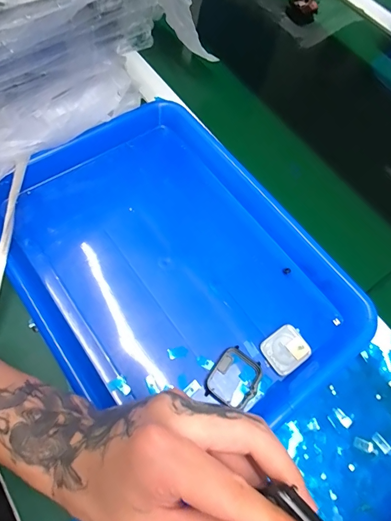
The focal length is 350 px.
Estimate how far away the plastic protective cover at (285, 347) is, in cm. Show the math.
Edges: (268, 364), (303, 337)
True span ≈ 3.9 cm
Span in pixels = √((303 - 268)² + (364 - 337)²) = 44 px
Depth = focal length × true span / span in pixels = 350 × 3.9 / 44 = 31.0 cm
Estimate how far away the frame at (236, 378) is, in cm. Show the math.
Edges: (251, 359), (217, 401)
True span ≈ 4.6 cm
Span in pixels = √((251 - 217)² + (401 - 359)²) = 54 px
Depth = focal length × true span / span in pixels = 350 × 4.6 / 54 = 29.8 cm
